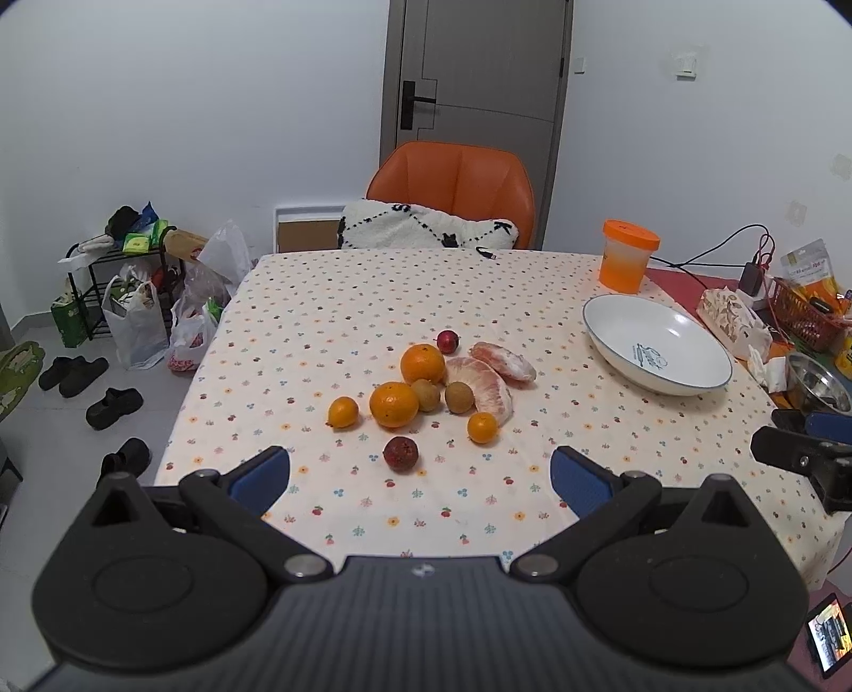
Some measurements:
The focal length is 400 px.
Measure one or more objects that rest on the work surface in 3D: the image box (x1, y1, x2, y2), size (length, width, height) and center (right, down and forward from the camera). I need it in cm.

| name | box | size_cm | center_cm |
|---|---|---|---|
| orange fruit | [467, 413, 498, 444] | [2.4, 1.5, 2.2] | [4.4, 6.8, 31.0] |
| orange fruit | [369, 382, 419, 428] | [3.7, 2.4, 3.2] | [-2.6, 5.2, 31.7] |
| orange fruit | [327, 397, 359, 428] | [2.2, 2.1, 1.9] | [-6.6, 5.8, 31.4] |

